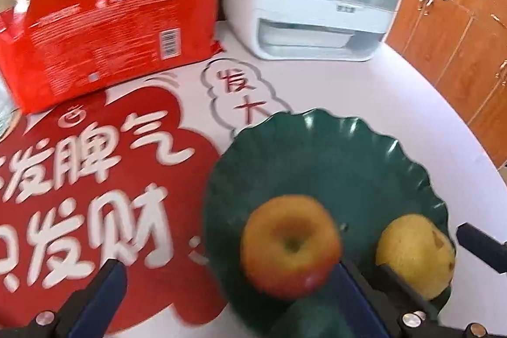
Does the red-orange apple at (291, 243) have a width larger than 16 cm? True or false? False
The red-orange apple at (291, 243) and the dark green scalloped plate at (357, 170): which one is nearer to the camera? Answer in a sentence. Of the two, the red-orange apple at (291, 243) and the dark green scalloped plate at (357, 170), the one nearest the camera is the red-orange apple.
